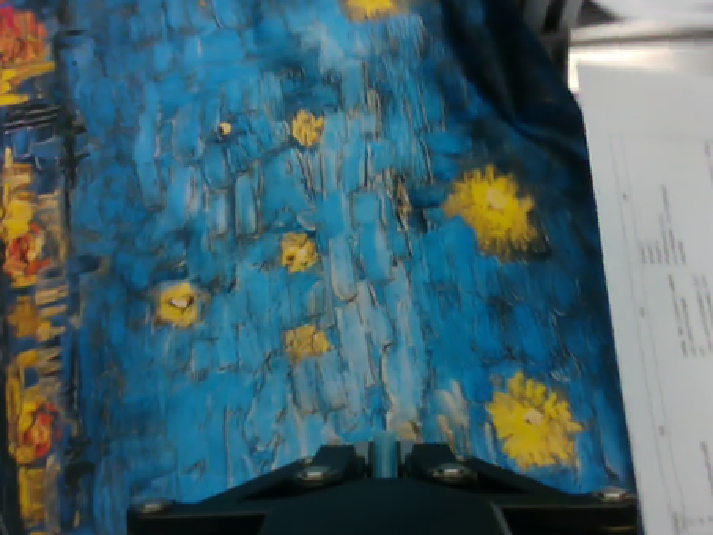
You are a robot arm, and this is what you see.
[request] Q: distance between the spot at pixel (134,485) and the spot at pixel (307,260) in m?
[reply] 0.145 m.
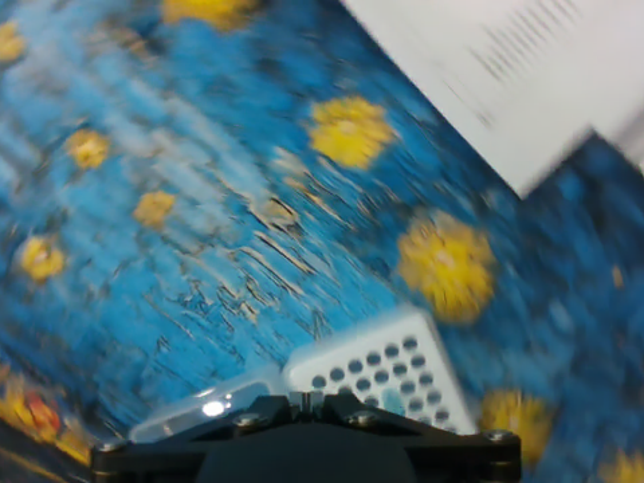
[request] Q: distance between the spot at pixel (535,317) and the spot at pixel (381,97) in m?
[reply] 0.165 m.
